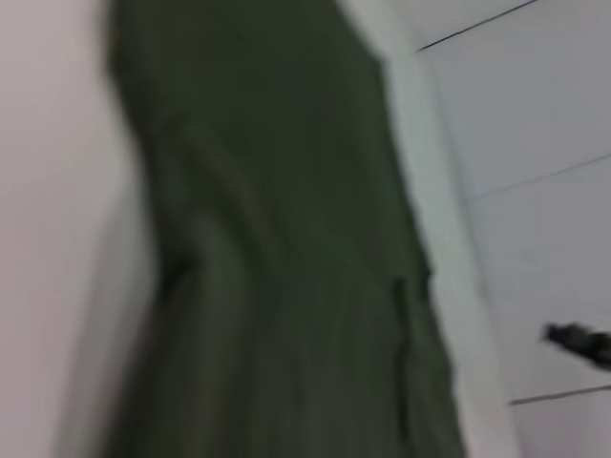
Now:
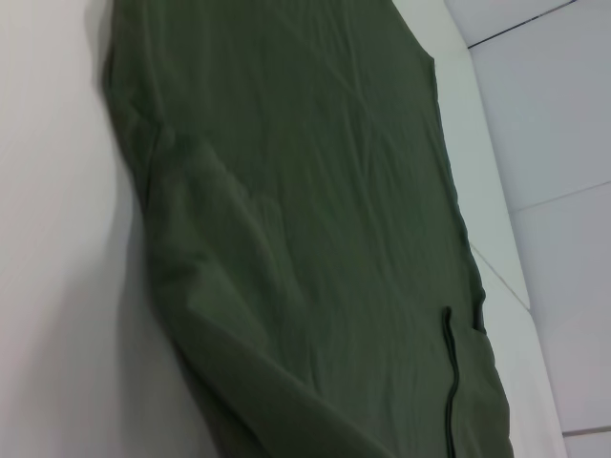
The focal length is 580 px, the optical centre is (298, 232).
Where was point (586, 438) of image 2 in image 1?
[530, 404]
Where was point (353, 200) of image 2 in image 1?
[312, 180]
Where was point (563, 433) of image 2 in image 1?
[512, 401]
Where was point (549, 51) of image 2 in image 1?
[490, 53]
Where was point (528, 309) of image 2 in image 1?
[475, 289]
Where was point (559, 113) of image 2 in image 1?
[501, 110]
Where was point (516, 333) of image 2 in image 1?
[464, 309]
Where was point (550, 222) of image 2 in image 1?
[494, 210]
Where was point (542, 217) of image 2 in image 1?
[487, 205]
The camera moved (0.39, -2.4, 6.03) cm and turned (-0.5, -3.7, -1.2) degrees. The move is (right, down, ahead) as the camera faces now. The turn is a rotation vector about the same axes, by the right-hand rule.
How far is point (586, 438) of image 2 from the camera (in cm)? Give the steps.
Same point in image 1: (530, 404)
Lens distortion: small
With the camera's turn undone = (530, 404) rotated by (0.5, 3.7, 1.2) degrees = (570, 409)
Shift in y = 409 − 438 = -29 px
Pixels from centre = 409 − 232 = 177 px
Depth = (focal length × move down − pixels from centre × move ahead) / shift = (580 × (-2.4) − 177 × 6.03) / (-29) = (-1392 − 1067.31) / (-29) = -2459.31 / (-29) = 84.8 cm
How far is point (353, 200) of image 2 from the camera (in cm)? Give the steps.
Same point in image 1: (312, 180)
Lens distortion: small
With the camera's turn undone = (312, 180) rotated by (0.5, 3.7, 1.2) degrees = (351, 175)
Shift in y = 175 − 200 = -25 px
Pixels from centre = 175 − 232 = -57 px
Depth = (focal length × move down − pixels from centre × move ahead) / shift = (580 × (-2.4) − (-57) × 6.03) / (-25) = (-1392 − (-343.71)) / (-25) = -1048.29 / (-25) = 41.9 cm
